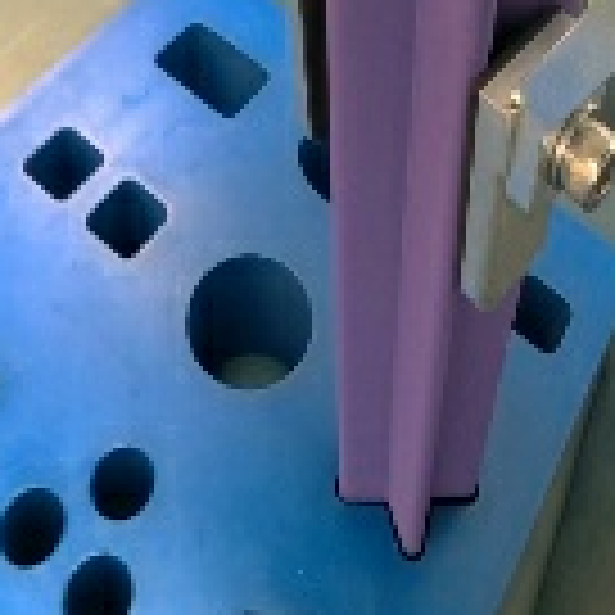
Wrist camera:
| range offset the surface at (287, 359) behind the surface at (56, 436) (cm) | 6.2 |
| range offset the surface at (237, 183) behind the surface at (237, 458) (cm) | 5.2 |
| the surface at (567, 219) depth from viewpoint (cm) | 27.7 |
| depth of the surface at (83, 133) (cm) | 28.3 |
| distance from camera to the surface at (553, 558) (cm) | 26.0 |
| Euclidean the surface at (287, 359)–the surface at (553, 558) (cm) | 11.9 |
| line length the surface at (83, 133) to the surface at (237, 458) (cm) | 12.3 |
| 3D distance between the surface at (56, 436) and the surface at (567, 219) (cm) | 19.7 |
